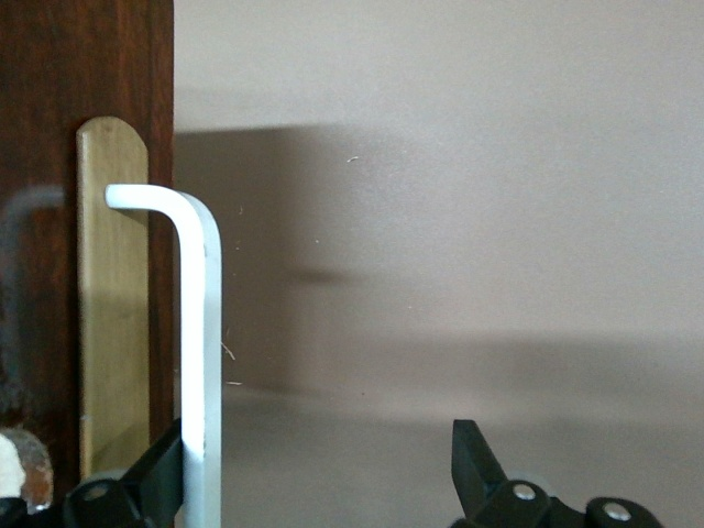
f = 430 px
Question: Where does the white handle at pixel (196, 228) sit relative to the end effector, in its frame, along all three axes, in mm? Leave out the unit. Use signs: + is left and down and forward.
Answer: +35, -77, -36

